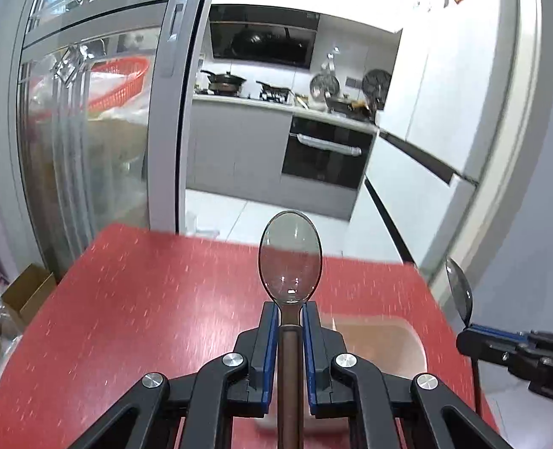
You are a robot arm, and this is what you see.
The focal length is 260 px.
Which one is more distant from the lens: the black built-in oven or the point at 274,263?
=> I'd go with the black built-in oven.
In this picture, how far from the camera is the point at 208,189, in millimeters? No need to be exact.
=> The depth is 2070 mm.
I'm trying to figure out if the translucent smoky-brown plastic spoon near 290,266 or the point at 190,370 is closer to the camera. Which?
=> Pretty sure it's the translucent smoky-brown plastic spoon near 290,266.
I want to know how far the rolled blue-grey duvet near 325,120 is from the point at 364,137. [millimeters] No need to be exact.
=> I'd need a view that shows the rolled blue-grey duvet, and this one doesn't.
